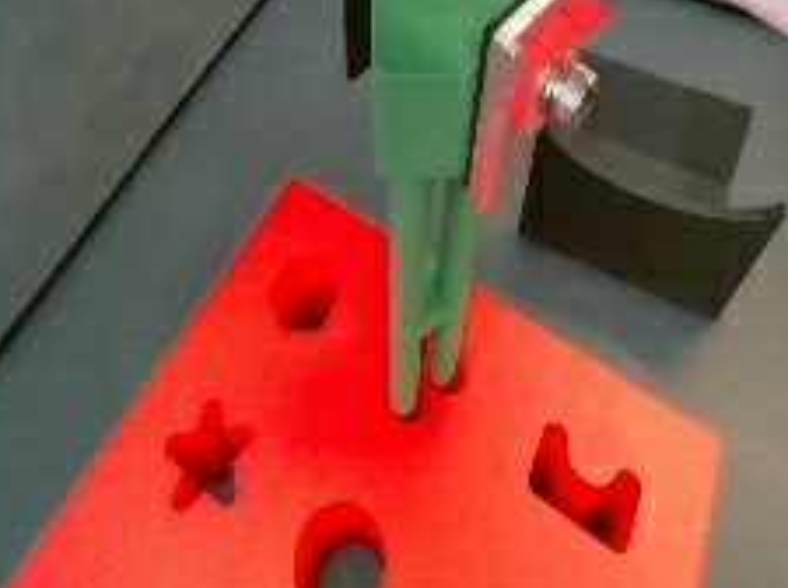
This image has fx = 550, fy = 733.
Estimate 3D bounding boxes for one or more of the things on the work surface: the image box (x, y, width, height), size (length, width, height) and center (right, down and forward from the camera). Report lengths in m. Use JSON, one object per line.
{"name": "black curved block", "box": [518, 56, 266, 262], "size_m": [0.115, 0.107, 0.063], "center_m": [0.151, -0.073, 0.321]}

